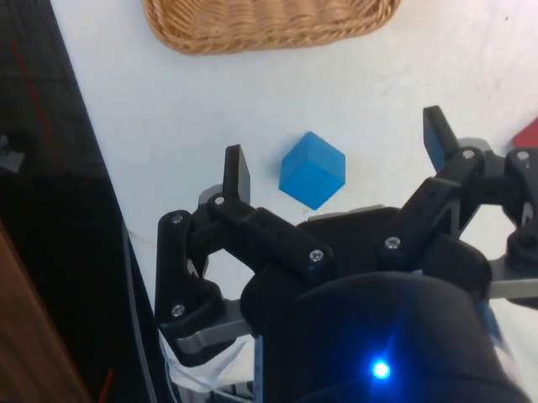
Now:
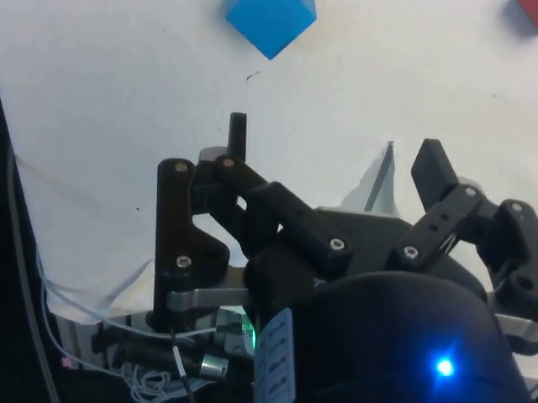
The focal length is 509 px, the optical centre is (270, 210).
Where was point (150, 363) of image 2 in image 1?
out of view
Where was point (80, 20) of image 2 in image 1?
[180, 187]
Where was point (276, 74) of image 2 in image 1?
[326, 206]
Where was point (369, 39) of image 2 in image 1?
[395, 178]
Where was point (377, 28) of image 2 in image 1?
[400, 170]
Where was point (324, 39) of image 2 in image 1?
[360, 181]
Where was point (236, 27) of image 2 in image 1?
[287, 192]
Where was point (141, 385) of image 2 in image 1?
out of view
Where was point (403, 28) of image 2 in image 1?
[422, 169]
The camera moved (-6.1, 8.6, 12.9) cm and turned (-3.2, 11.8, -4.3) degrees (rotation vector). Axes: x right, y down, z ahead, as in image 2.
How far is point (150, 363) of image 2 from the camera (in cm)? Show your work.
Same point in image 1: out of view, so can't triangulate
Depth by eye ≈ 73.0 cm
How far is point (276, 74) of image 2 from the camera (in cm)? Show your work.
Same point in image 1: (326, 206)
Lens distortion: small
Without the rotation = (326, 206) rotated by (3.2, -11.8, 4.3) degrees = (222, 178)
Parallax in y = 178 - 74 = 104 px
Pixels from centre = 178 - 210 = -32 px
Depth = (focal length * move down - pixels from centre * move ahead) / parallax = (509 * 8.6 - (-32) * 12.9) / 104 = (4377.4 - (-412.8)) / 104 = 4790.2 / 104 = 46.1 cm
